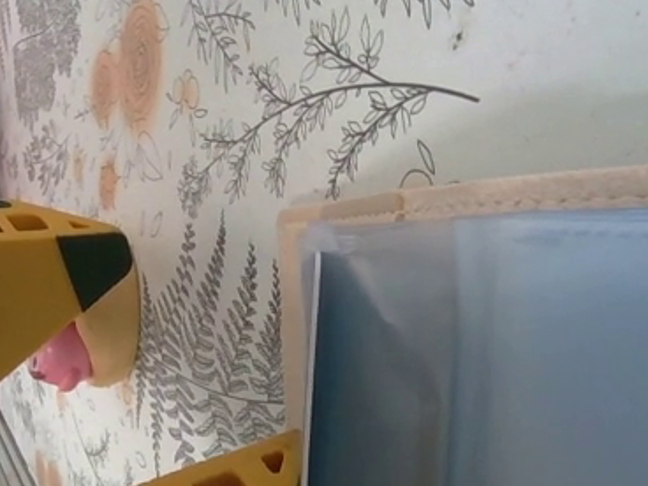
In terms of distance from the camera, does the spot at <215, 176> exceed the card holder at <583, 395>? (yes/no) yes
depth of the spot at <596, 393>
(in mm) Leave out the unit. 96
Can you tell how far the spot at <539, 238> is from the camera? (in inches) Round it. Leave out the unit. 4
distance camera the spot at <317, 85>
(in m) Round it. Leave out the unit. 0.15
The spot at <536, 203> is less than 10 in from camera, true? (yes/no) yes
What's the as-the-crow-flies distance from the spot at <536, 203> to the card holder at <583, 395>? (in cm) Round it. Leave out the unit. 3
